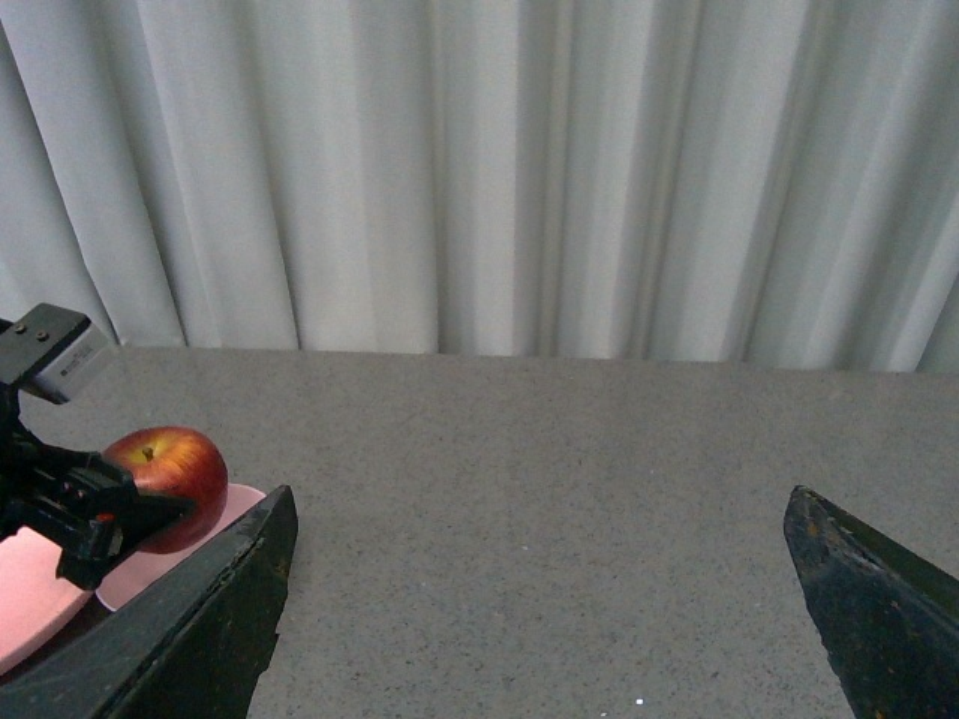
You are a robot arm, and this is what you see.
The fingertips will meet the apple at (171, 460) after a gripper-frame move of 0.193 meters to the left, 0.157 meters down and 0.203 meters forward.
